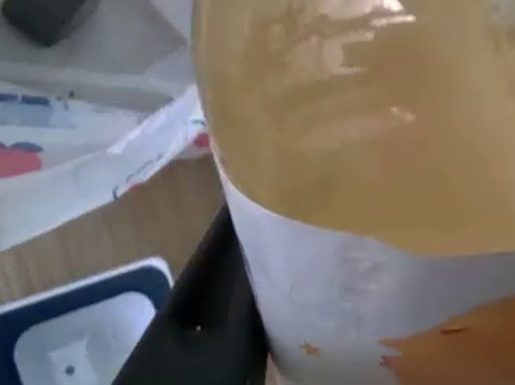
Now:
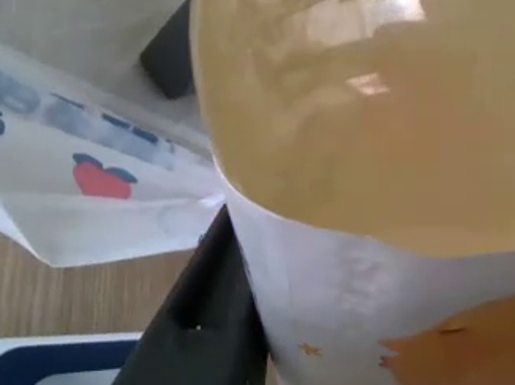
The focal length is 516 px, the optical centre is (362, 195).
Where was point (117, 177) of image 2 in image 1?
[23, 151]
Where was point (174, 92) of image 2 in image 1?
[49, 37]
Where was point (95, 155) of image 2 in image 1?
out of view
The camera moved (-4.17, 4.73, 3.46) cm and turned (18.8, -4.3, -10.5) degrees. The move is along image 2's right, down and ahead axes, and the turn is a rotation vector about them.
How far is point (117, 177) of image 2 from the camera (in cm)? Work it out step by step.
Match in image 1: (23, 151)
Lens distortion: small
Without the rotation = (23, 151) rotated by (-18.8, 4.3, 10.5) degrees = (72, 264)
Disparity in y = 264 - 177 = 87 px
Pixels from centre = 264 - 195 = 69 px
Depth = (focal length · move down - pixels from centre · move ahead) / disparity = (516 · 4.73 - 69 · 3.46) / 87 = (2440.68 - 238.74) / 87 = 2201.94 / 87 = 25.3 cm
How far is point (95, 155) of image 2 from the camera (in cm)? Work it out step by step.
Match in image 1: out of view, so can't triangulate
Depth ≈ 24.9 cm
